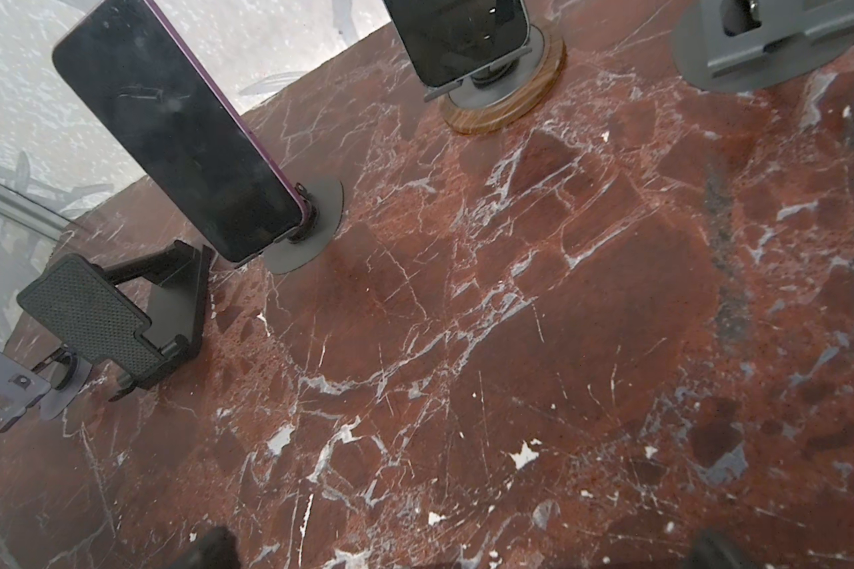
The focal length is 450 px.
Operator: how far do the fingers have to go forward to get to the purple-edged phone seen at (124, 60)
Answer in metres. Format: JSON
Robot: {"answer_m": 0.221}
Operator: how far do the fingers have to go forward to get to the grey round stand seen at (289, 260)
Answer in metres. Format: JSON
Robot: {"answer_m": 0.262}
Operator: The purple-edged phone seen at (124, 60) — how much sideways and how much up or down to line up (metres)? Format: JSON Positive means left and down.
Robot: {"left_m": 0.183, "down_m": -0.083}
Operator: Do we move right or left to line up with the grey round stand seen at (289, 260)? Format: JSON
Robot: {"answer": "left"}
